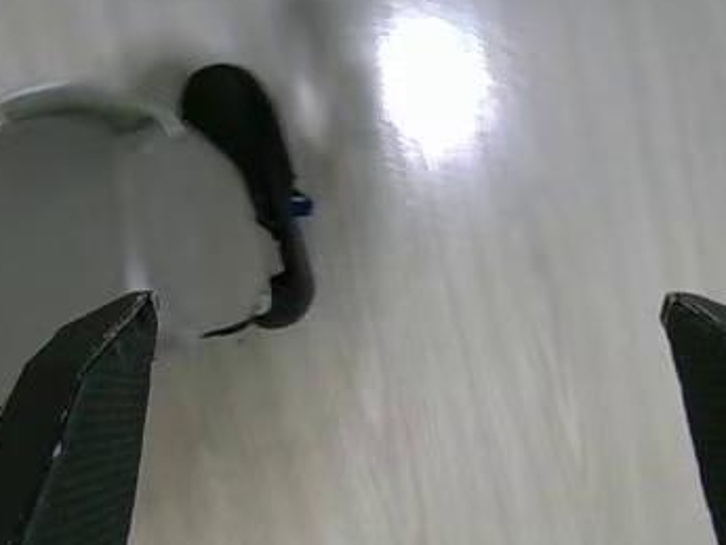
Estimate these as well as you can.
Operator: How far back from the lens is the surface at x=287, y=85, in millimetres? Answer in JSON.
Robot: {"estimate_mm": 612}
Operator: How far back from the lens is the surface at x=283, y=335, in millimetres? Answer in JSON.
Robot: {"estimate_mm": 665}
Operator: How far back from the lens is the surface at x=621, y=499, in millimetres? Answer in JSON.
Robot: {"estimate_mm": 709}
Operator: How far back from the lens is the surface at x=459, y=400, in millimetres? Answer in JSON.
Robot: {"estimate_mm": 687}
